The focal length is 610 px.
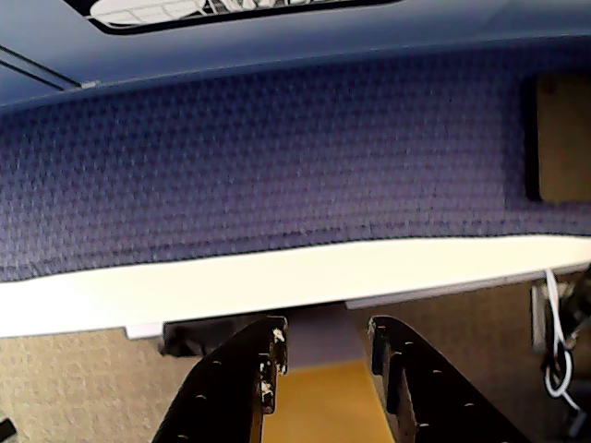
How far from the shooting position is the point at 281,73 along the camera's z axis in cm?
22.0

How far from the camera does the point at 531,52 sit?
218 mm

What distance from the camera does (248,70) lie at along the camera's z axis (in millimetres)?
220

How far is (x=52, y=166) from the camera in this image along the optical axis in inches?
8.73
